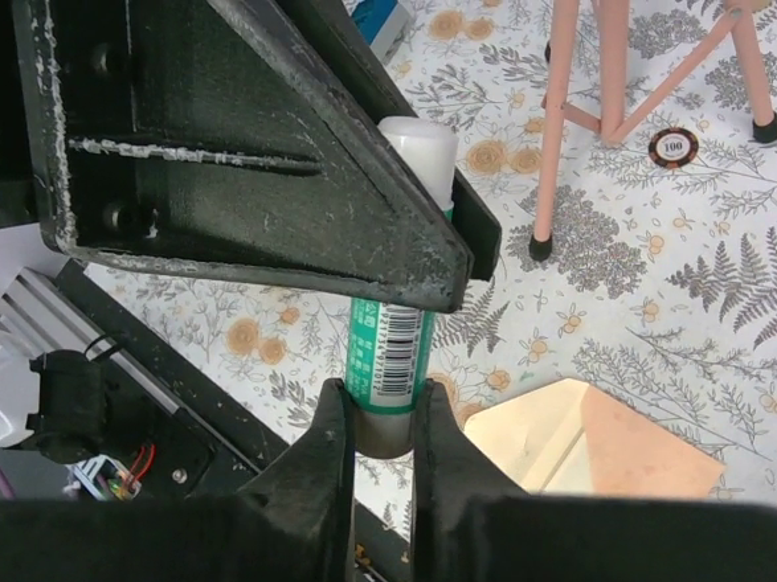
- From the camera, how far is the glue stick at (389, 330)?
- ~4.7 inches
